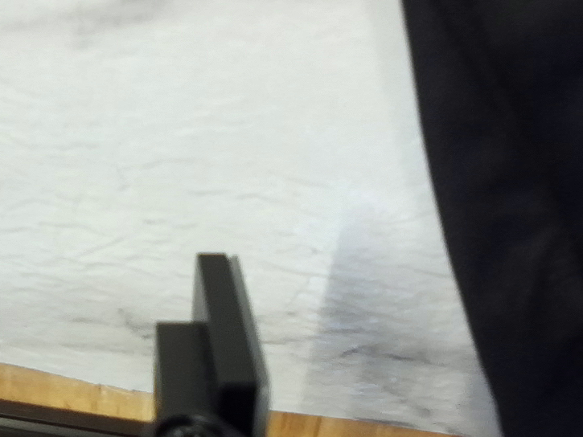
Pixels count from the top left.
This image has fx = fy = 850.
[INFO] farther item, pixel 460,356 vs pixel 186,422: pixel 460,356
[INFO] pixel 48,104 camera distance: 0.210 meters
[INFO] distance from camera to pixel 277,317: 0.244 meters
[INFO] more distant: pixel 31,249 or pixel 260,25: pixel 31,249
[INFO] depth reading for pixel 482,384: 0.255 meters
